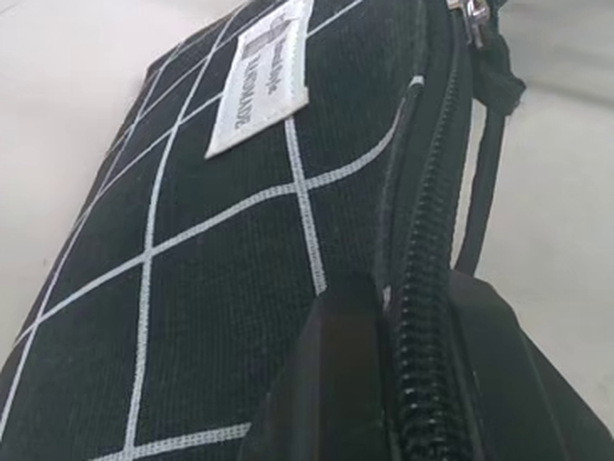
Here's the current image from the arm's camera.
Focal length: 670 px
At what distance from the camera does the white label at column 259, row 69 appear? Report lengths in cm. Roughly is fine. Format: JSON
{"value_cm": 16}
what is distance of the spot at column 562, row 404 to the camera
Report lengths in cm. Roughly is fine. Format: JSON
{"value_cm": 6}
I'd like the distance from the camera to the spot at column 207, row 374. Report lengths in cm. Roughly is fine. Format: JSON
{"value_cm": 11}
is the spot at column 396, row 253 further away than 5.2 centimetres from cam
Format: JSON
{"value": true}
